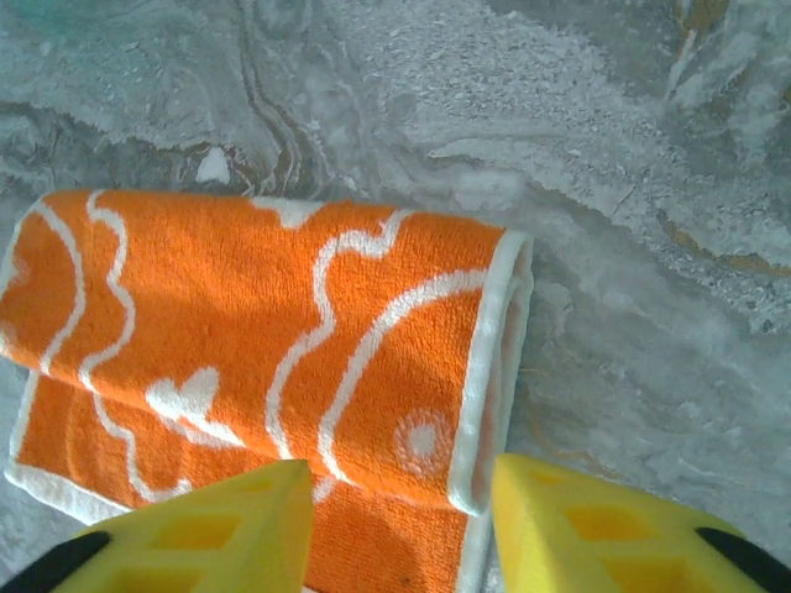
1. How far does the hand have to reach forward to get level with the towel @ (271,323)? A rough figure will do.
9 centimetres.
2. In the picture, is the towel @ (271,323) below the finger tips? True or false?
False.
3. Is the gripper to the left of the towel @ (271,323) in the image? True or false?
False.
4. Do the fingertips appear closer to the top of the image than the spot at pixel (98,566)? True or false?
True.
